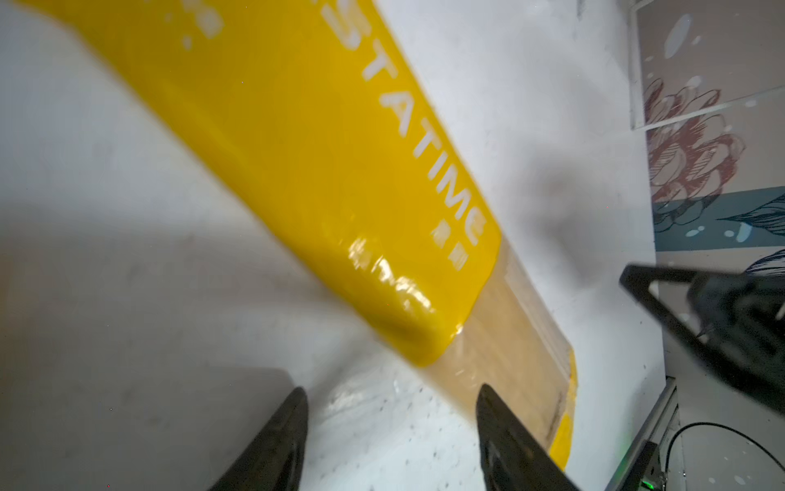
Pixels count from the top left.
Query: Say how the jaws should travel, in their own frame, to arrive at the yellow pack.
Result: 30 millimeters left, 89 millimeters up and 29 millimeters forward, gripper frame.
